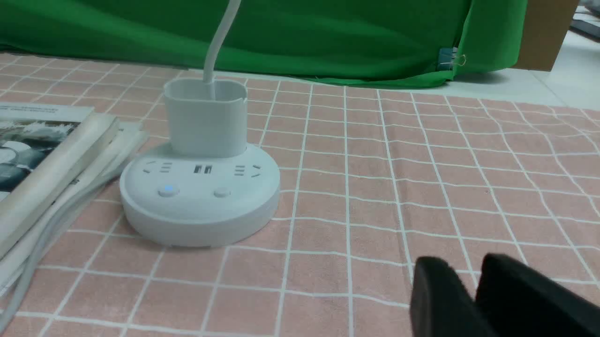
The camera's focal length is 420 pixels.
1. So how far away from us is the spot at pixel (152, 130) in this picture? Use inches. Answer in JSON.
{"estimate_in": 19.4}
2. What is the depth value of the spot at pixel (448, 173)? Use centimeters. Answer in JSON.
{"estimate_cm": 46.3}
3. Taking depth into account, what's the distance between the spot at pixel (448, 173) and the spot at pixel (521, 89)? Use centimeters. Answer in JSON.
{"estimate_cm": 33.1}
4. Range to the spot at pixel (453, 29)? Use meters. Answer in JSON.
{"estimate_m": 0.640}
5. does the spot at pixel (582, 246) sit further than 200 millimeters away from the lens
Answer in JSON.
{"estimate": true}
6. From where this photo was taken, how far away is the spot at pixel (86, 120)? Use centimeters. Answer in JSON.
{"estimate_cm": 41.7}
